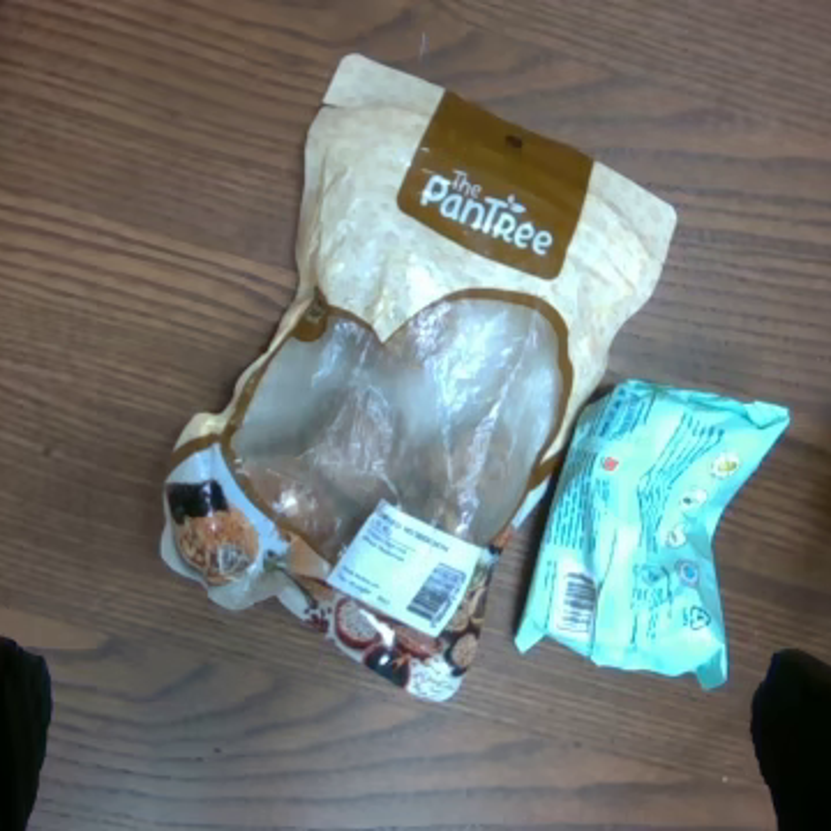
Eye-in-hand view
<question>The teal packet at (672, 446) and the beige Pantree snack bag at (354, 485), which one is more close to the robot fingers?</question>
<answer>beige Pantree snack bag</answer>
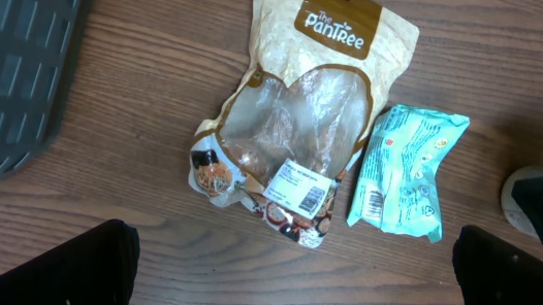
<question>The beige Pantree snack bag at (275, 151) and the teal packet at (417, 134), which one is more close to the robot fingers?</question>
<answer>beige Pantree snack bag</answer>
